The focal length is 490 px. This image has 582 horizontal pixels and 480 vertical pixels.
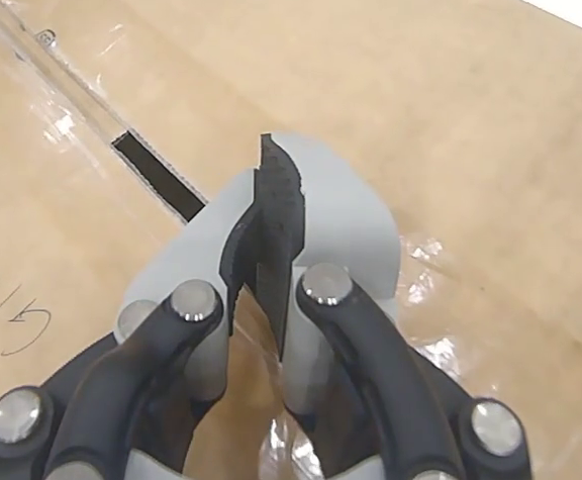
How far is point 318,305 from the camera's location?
8.2cm

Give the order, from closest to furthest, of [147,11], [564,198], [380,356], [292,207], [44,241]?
1. [380,356]
2. [292,207]
3. [564,198]
4. [44,241]
5. [147,11]

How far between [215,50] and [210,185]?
0.170 feet

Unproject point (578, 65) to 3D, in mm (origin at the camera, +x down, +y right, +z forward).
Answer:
(-49, 82, 135)

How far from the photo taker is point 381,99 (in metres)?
0.144

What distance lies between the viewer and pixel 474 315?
0.120 m

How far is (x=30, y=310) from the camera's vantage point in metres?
0.137

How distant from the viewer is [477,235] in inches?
4.97

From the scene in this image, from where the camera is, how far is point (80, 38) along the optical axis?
172 millimetres

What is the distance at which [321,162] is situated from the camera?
0.347 ft

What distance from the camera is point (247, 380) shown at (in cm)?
12.3

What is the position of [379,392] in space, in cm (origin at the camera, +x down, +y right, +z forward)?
(2.2, 1.2, 7.2)

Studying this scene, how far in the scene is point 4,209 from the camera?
150 mm

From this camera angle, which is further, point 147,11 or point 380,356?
point 147,11

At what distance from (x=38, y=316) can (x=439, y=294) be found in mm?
109

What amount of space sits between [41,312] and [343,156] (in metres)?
0.097

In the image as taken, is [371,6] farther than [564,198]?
Yes

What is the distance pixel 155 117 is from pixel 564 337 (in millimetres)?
130

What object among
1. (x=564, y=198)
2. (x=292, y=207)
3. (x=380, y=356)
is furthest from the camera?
(x=564, y=198)

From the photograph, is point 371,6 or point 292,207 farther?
point 371,6

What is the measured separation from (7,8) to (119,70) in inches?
2.75

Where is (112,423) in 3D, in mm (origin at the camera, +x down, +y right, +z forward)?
(25, -25, 68)

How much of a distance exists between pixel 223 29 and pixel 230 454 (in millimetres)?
132
